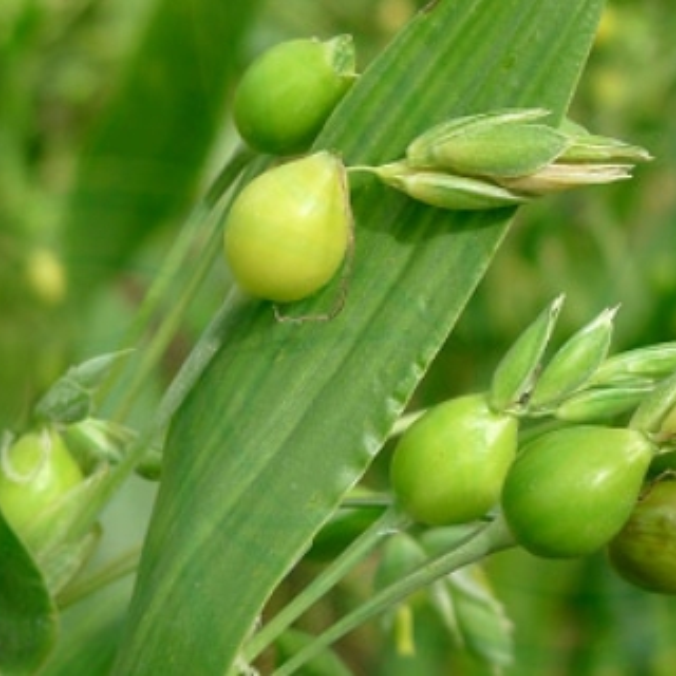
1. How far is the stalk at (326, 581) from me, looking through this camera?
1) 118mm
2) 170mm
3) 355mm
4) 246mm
2
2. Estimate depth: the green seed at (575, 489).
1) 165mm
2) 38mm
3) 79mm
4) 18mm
1
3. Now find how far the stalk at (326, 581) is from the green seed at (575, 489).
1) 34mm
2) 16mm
2
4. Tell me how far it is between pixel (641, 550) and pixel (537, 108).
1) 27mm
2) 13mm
1
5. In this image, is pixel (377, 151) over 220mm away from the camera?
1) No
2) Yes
1
